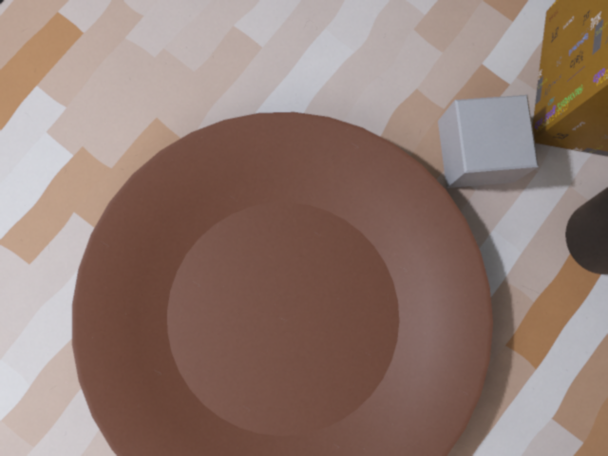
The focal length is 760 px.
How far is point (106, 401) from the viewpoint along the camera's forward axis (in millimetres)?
436

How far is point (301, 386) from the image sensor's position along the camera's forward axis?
0.461 m

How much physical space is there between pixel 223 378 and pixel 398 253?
0.432ft

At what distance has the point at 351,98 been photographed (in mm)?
496

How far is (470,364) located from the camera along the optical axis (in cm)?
45.3

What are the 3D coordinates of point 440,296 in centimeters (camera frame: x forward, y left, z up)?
(46.6, -8.3, -4.2)

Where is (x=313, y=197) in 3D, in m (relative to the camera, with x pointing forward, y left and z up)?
(0.478, -0.006, 0.019)

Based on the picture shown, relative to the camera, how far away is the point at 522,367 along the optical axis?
1.561ft

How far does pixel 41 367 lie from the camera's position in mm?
457

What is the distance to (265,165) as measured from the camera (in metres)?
0.473

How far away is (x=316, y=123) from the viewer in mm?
468

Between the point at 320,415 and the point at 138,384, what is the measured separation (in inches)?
4.32

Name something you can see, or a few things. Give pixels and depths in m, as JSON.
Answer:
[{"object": "plate", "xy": [281, 298], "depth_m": 0.469}]

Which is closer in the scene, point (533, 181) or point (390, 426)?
point (390, 426)

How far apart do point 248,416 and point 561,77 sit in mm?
278

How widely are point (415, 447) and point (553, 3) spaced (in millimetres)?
299

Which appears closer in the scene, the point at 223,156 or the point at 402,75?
the point at 223,156
